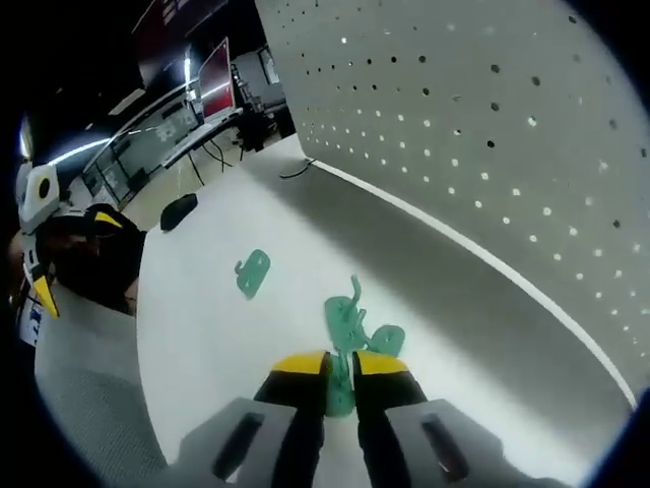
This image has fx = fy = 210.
how far is the point at [435, 145] from the green hook at [338, 384] in real life
Give it in inches. No need to be exact.
About 7 inches
What's the depth of the point at [321, 237] in this frame, in inches? No need to be exact.
About 9 inches
Nearer to camera: the point at [181, 137], or the green hook at [338, 384]?
The green hook at [338, 384]
Which one is closer up, the upright white pegboard plate at [489, 132] or the point at [435, 145]?
The upright white pegboard plate at [489, 132]
Looking at this photo, what's the depth of the point at [420, 124], in inches? No need to be exact.
About 5 inches
